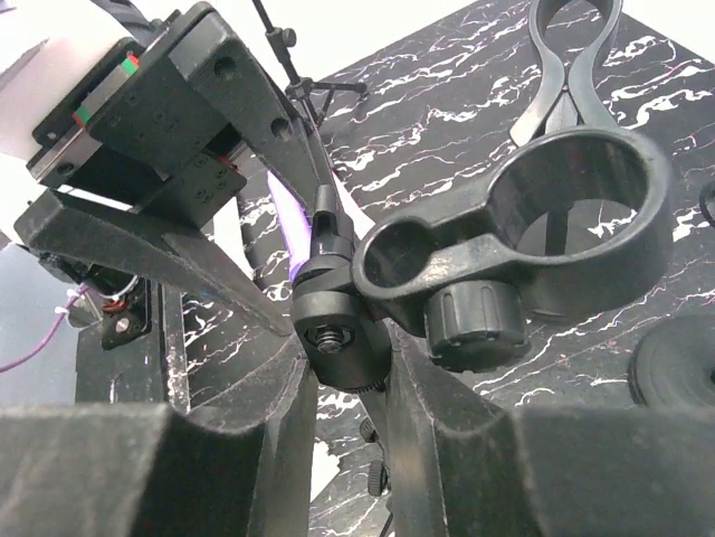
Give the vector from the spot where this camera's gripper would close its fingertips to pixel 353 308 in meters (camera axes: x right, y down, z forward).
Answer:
(0.000, -0.012, -0.048)

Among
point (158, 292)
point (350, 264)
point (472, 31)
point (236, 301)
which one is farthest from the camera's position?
point (472, 31)

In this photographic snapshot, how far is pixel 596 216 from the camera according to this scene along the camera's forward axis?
445 mm

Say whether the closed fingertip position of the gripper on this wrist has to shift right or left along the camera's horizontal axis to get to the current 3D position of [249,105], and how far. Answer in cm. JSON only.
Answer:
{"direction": "left", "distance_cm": 3.8}

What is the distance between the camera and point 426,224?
8.6cm

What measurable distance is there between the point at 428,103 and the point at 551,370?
0.412m

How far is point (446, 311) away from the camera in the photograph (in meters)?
0.077

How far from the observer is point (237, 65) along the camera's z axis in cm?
14.7

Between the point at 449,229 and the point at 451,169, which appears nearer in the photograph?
the point at 449,229

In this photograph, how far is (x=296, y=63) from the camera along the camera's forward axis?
0.764m

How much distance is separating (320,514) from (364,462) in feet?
0.188

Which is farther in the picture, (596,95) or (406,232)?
(596,95)

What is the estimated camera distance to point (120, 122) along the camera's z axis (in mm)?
152

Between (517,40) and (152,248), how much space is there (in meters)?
0.646

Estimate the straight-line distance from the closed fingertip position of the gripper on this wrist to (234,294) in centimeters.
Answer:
7.8

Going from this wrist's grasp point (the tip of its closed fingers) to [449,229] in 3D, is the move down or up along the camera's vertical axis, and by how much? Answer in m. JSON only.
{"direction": "up", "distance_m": 0.028}

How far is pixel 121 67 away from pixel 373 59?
65.5 cm

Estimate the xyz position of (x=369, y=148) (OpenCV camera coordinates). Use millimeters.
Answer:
(16, -174, 611)

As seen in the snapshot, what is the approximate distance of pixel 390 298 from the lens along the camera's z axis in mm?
85

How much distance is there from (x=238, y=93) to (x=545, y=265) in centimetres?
12.6

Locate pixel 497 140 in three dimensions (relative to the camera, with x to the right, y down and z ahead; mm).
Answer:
(174, -165, 543)

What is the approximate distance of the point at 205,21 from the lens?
14.0 centimetres

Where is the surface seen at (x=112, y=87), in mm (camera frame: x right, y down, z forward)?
(-83, -62, 145)

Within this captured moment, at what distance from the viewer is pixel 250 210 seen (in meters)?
0.619

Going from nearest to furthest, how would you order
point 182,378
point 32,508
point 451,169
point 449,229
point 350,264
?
point 32,508 < point 449,229 < point 350,264 < point 182,378 < point 451,169

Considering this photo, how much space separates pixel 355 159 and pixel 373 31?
31.1 cm

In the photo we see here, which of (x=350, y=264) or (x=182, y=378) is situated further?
(x=182, y=378)
